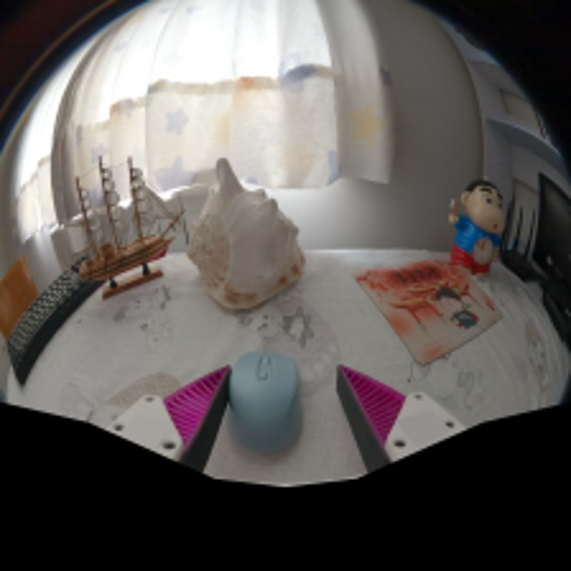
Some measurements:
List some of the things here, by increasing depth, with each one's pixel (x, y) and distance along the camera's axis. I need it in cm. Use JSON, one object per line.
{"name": "large white seashell", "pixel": [245, 251], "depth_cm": 26.9}
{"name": "red illustrated paper card", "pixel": [434, 307], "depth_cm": 28.8}
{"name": "cartoon boy figurine", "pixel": [449, 304], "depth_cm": 29.0}
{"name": "wooden model sailing ship", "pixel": [123, 243], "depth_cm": 29.9}

